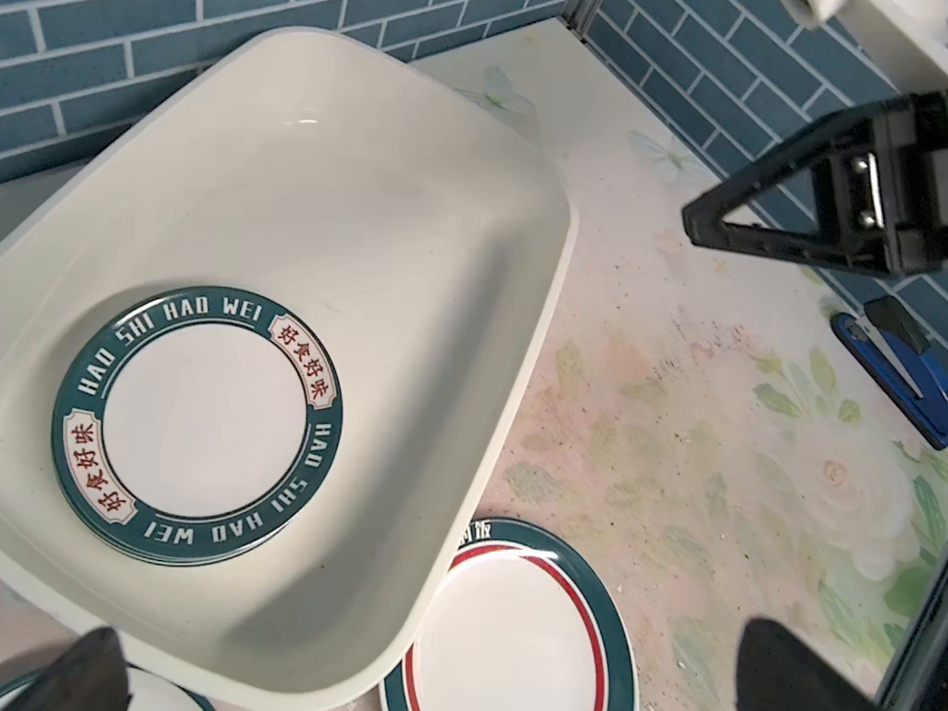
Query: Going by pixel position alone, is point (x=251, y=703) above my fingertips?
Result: No.
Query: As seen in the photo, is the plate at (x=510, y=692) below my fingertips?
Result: Yes.
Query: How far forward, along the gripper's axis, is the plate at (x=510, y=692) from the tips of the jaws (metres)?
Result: Approx. 0.199 metres.
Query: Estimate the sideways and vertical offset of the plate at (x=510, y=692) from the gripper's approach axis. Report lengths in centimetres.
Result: The gripper should go 5.9 centimetres right and 32.3 centimetres down.
